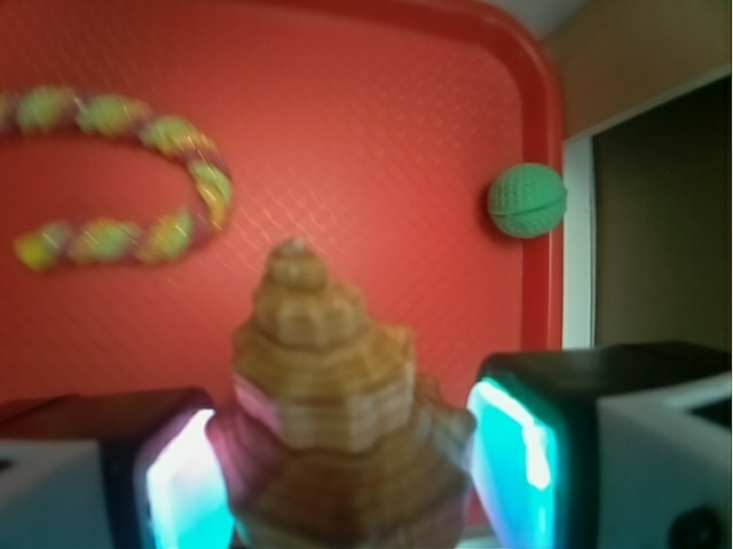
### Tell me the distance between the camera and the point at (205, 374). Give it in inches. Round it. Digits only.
7

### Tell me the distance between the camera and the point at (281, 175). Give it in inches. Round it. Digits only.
8

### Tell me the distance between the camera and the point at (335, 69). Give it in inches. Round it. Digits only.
8

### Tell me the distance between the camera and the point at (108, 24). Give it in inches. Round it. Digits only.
7

